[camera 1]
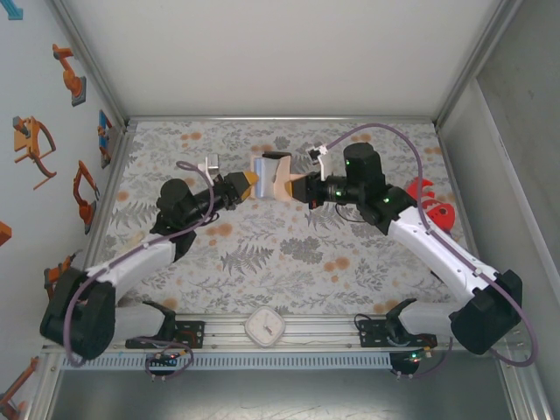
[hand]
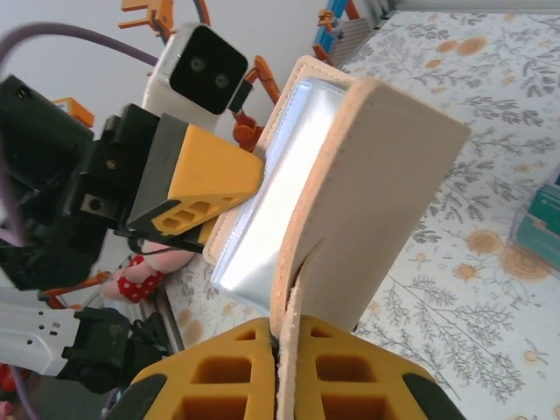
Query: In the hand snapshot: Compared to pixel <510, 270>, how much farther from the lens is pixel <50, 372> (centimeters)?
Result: 5.6 cm.
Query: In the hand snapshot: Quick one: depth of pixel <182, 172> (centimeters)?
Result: 14.8 cm.
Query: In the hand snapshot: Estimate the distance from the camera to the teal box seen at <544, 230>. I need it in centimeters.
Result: 30.4 cm.
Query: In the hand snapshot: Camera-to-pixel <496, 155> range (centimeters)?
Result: 40.3 cm.
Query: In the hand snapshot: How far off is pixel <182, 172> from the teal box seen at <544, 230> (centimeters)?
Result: 32.0 cm.
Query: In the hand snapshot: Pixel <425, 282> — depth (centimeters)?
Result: 36.9 cm.
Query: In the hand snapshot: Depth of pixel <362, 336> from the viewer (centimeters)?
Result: 37.5 cm.
